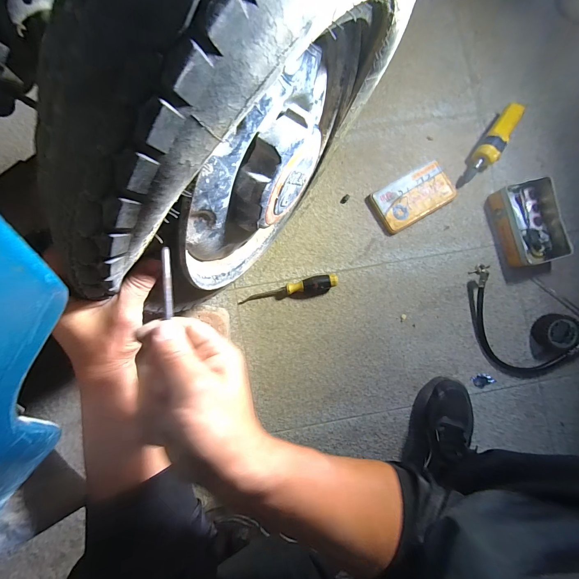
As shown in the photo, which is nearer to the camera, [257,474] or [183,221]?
[257,474]

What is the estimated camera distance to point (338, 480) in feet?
0.732

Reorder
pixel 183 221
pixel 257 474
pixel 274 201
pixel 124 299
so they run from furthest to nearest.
pixel 274 201, pixel 124 299, pixel 183 221, pixel 257 474

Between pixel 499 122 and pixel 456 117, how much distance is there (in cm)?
8.3

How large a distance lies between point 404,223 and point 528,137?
13.57 inches

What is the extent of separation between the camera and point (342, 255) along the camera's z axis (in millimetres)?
574

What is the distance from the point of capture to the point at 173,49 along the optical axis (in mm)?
112

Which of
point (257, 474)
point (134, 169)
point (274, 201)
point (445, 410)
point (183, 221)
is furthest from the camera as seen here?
point (445, 410)

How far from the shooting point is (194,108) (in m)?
0.126

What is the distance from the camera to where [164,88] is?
117 millimetres

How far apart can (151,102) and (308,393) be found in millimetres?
535

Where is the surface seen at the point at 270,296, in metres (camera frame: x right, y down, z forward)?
(-0.039, 0.015, 0.565)

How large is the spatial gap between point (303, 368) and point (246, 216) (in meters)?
0.360

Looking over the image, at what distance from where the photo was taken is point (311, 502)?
200 mm

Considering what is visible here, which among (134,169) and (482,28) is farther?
(482,28)

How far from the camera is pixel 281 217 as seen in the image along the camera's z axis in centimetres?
47.6

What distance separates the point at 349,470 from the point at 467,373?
1.488 ft

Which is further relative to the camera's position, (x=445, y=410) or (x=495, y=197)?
(x=495, y=197)

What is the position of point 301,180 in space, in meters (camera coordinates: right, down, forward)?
(0.015, -0.135, 0.336)

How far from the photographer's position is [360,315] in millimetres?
570

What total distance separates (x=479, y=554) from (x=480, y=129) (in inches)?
28.82

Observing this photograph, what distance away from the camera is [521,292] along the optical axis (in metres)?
0.576

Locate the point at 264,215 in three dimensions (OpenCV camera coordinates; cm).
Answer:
(-2.8, -8.3, 30.6)
